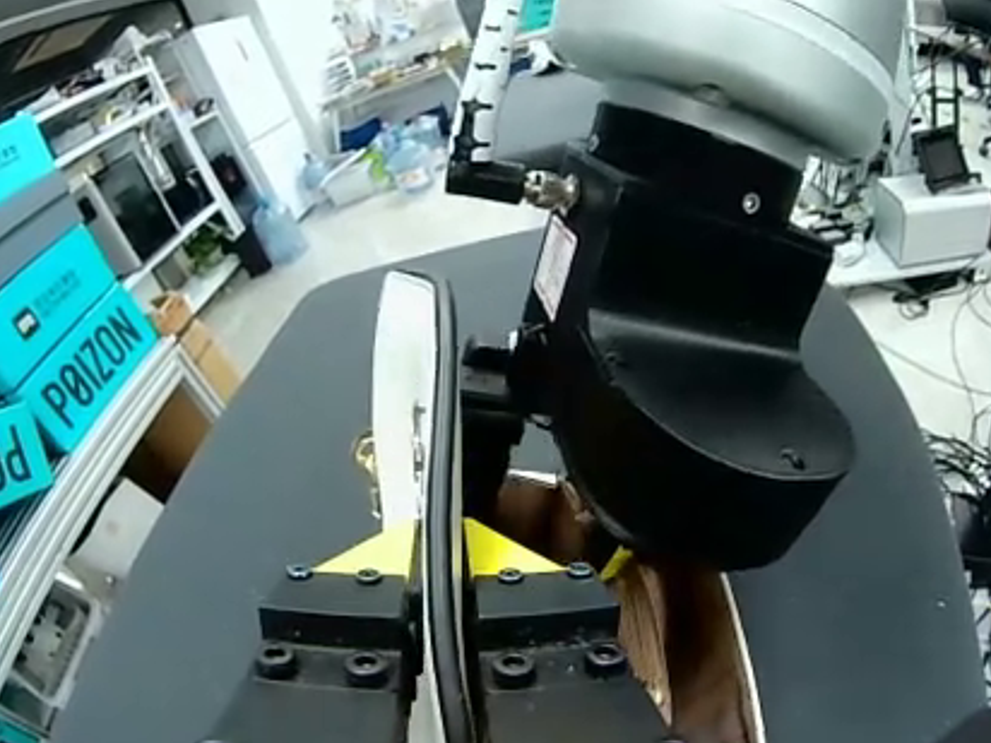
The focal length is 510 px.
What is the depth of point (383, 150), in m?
3.935
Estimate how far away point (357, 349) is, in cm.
60.5
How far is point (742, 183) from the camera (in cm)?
10.0
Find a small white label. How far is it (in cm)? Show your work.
Location: (561, 244)
Endpoints: (544, 304), (565, 225)
Size in pixels = sqrt((565 - 544)**2 + (304 - 225)**2) = 82 px
Actual size ~ 2.4 cm
Distance = focal length * actual size / size in pixels = 510 * 2.4 / 82 = 14.9 cm
